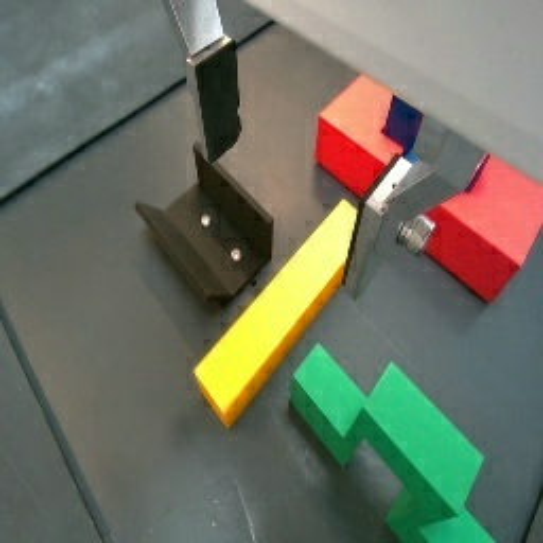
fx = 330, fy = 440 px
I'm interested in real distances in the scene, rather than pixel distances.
From the spot at column 124, row 155 to the spot at column 153, row 518 it is 0.326 m.
In this image, the depth of the spot at column 162, row 298 is roughly 0.339 m.
From the viewpoint of this photo, the spot at column 18, row 289 is 0.344 m away.
